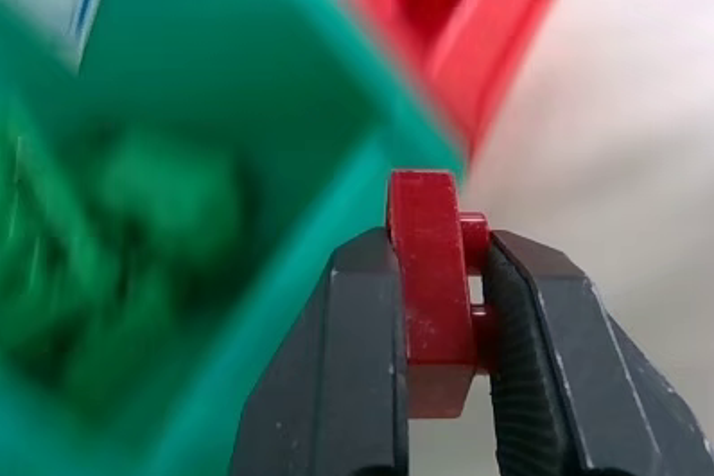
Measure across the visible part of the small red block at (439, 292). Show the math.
Actual size ~ 3.6 cm
Endpoints: (437, 170), (442, 416)
Size in pixels = sqrt((442 - 437)**2 + (416 - 170)**2) = 246 px
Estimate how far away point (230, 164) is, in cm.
19.7
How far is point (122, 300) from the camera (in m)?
0.171
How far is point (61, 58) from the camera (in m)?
0.204
